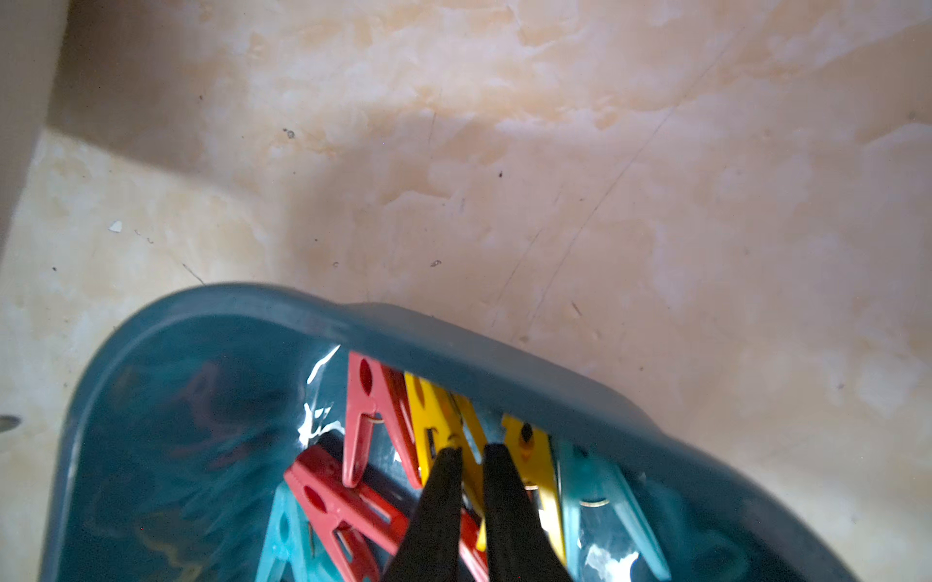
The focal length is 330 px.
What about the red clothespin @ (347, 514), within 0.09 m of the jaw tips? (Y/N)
Y
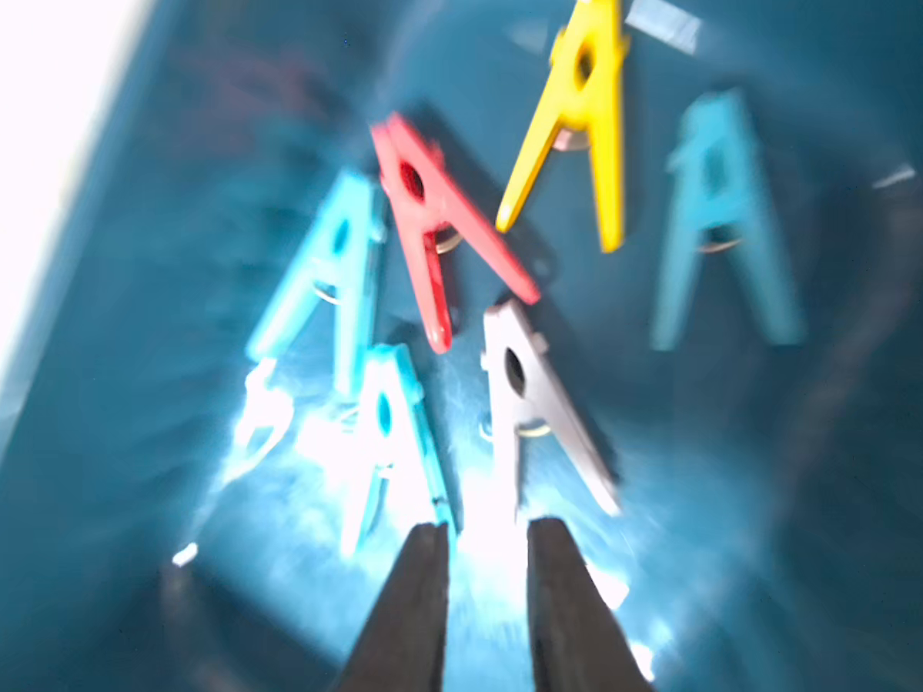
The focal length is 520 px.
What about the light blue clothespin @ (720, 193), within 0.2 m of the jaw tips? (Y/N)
Y
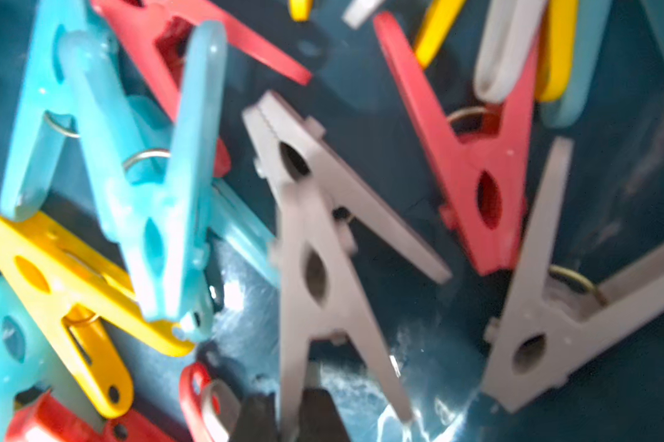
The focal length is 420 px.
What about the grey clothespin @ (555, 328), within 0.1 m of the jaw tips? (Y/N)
Y
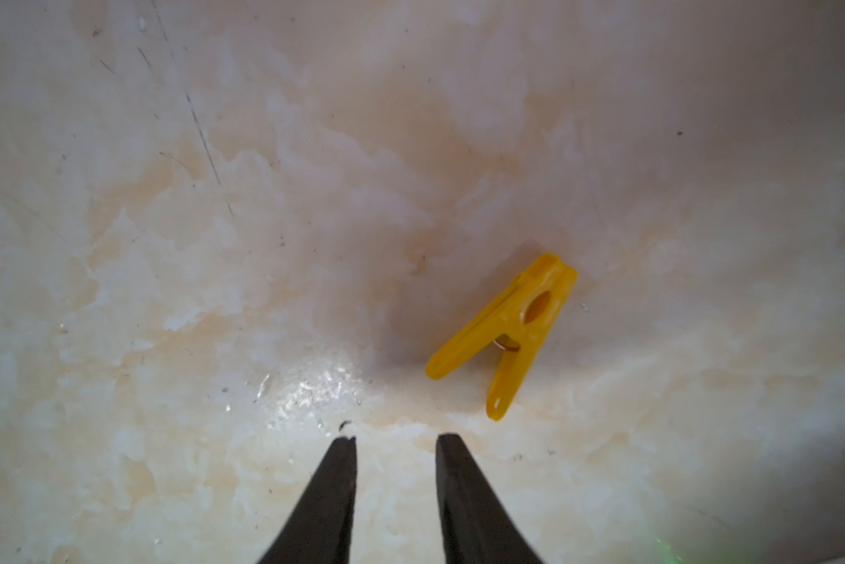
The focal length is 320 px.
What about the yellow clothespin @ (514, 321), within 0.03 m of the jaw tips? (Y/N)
N
